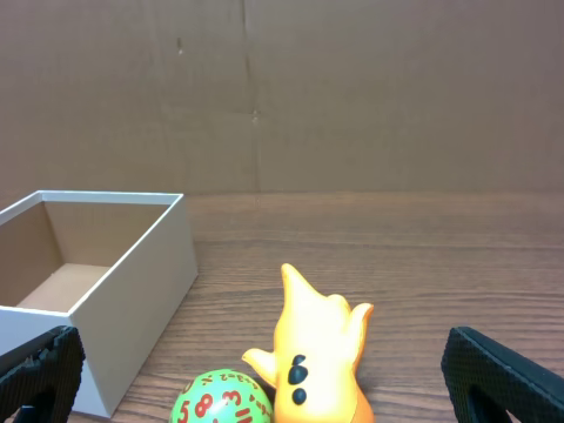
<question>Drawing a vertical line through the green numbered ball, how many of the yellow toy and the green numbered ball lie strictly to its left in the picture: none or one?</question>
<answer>None.</answer>
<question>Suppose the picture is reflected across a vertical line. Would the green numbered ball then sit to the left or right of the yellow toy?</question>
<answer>Right.</answer>
